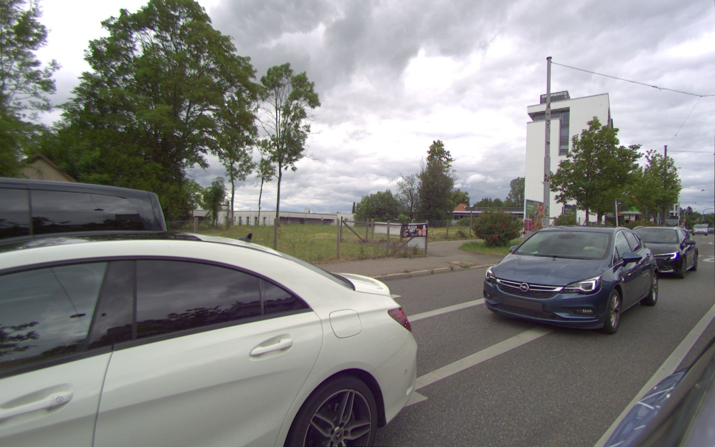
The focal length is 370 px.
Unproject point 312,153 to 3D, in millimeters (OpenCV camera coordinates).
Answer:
(-3716, -5864, 34307)

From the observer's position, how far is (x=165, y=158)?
24140 millimetres

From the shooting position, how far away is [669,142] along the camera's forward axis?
153ft

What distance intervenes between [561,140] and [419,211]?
3397cm

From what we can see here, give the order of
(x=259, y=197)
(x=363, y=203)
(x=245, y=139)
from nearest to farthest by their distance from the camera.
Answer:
1. (x=245, y=139)
2. (x=259, y=197)
3. (x=363, y=203)

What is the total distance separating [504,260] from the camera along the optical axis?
19.5 ft

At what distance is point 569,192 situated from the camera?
2828 centimetres

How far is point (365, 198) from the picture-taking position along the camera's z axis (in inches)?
2217

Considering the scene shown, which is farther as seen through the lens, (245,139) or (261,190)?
(261,190)

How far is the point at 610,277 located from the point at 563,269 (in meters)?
0.56

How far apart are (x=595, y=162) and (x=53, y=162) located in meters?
33.9

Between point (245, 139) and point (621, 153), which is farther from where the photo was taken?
point (245, 139)

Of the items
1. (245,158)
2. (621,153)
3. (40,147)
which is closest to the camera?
(40,147)

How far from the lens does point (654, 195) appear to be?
37347 mm

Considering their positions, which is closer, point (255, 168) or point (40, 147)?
point (40, 147)

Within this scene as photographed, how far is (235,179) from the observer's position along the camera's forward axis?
3951 cm

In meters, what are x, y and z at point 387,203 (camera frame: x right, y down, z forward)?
(5.48, -2.33, 57.66)

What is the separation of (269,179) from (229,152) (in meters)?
10.2

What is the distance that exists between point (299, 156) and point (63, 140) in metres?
16.3

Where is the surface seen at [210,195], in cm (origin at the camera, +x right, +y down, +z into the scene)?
(-1028, -164, 2675)

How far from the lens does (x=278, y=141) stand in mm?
32749

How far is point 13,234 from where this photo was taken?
5.61 ft

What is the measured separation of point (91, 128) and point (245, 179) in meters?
18.5
